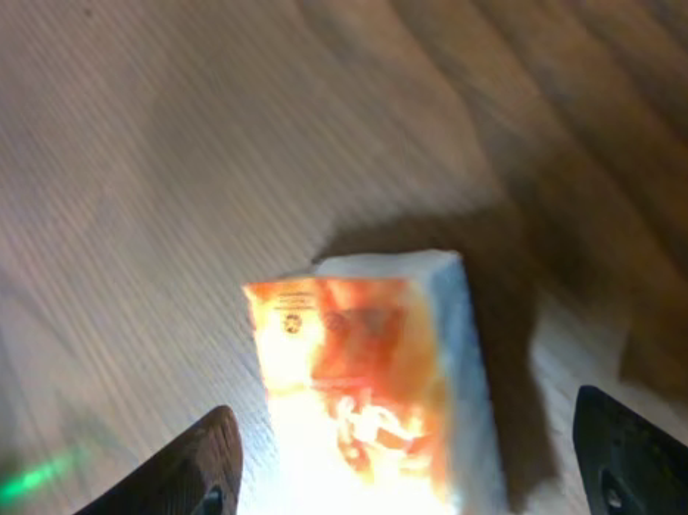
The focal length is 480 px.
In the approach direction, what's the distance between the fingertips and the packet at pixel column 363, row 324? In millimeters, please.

12 mm

